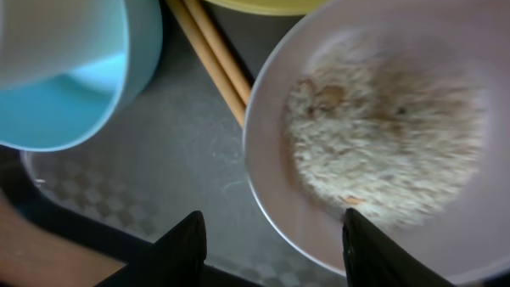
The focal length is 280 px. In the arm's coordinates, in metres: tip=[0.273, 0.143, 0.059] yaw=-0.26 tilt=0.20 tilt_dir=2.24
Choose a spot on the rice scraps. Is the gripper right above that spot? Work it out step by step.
Rice scraps: at (386, 138)
Where the gripper would land: (287, 160)
Gap right in the image ≈ 0.052 m
Gap up in the image ≈ 0.015 m
Image right, in the arm's axes = (cos(yaw), sin(yaw)) = (cos(-0.26), sin(-0.26)) = (0.966, -0.257)
Image up, in the arm's axes = (-sin(yaw), cos(yaw)) = (0.257, 0.966)
Move = gap right * image right + gap up * image up = 0.052 * (0.966, -0.257) + 0.015 * (0.257, 0.966) = (0.054, 0.001) m
New position = tip + move = (0.273, 0.143) + (0.054, 0.001) = (0.327, 0.144) m
Length of the move = sqrt(0.054^2 + 0.001^2) = 0.054 m
Lined up (within 0.02 m)? 0.054 >= 0.02, so no
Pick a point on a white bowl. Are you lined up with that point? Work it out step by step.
White bowl: at (271, 185)
Where the gripper would land: (287, 160)
Gap right in the image ≈ -0.008 m
Gap up in the image ≈ -0.012 m
Image right, in the arm's axes = (cos(yaw), sin(yaw)) = (cos(-0.26), sin(-0.26)) = (0.966, -0.257)
Image up, in the arm's axes = (-sin(yaw), cos(yaw)) = (0.257, 0.966)
Move = gap right * image right + gap up * image up = -0.008 * (0.966, -0.257) + (-0.012) * (0.257, 0.966) = (-0.011, -0.010) m
New position = tip + move = (0.273, 0.143) + (-0.011, -0.010) = (0.262, 0.133) m
Length of the move = sqrt((-0.011)^2 + (-0.010)^2) = 0.015 m
Lined up (within 0.02 m)? 0.015 < 0.02, so yes
